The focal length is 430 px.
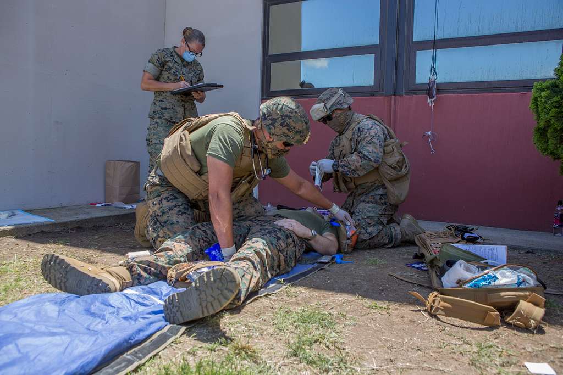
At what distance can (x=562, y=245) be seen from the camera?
3986mm

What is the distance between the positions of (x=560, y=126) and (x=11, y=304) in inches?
152

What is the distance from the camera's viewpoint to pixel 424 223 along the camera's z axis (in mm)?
4988

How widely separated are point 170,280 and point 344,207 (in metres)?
2.41

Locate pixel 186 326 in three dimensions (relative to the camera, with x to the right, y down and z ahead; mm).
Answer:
(-463, 680, 2094)

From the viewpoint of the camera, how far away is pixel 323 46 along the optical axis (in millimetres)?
5703

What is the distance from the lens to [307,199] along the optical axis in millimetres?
3691

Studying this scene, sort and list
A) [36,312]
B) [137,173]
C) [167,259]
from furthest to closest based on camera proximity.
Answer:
1. [137,173]
2. [167,259]
3. [36,312]

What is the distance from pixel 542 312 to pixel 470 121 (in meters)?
3.03

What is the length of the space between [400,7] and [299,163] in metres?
2.29

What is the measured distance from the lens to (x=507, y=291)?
7.67 feet

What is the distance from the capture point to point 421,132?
5.06 meters

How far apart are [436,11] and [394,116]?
50.6 inches

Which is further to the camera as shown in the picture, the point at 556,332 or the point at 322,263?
the point at 322,263

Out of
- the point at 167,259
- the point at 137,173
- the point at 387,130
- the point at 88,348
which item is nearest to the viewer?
the point at 88,348

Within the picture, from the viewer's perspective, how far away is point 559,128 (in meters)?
3.34

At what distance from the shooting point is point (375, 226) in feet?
13.4

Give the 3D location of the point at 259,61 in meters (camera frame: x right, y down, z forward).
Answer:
(-0.32, -1.79, 6.09)

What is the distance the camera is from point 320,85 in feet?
18.7

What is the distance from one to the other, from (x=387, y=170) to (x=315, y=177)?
0.72 metres

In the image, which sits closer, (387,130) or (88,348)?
(88,348)

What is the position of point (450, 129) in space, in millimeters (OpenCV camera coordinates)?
(1934, -669, 4918)

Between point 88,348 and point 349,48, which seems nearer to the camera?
point 88,348
